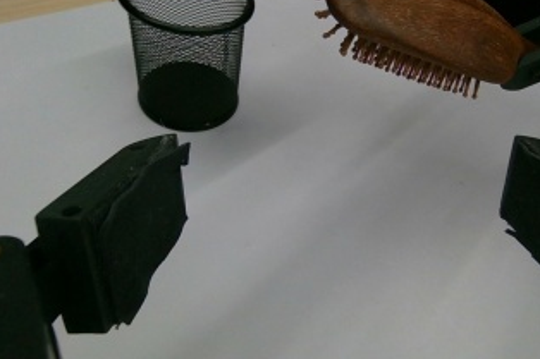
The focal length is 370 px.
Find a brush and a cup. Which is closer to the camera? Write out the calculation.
Brush: pixel (420, 19), depth: about 20.5 cm
Cup: pixel (184, 42), depth: about 23.9 cm
Compare the depths: 20.5 < 23.9
Closer to the camera: brush
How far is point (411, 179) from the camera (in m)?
0.330
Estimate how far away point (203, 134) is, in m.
0.306
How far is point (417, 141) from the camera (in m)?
0.364
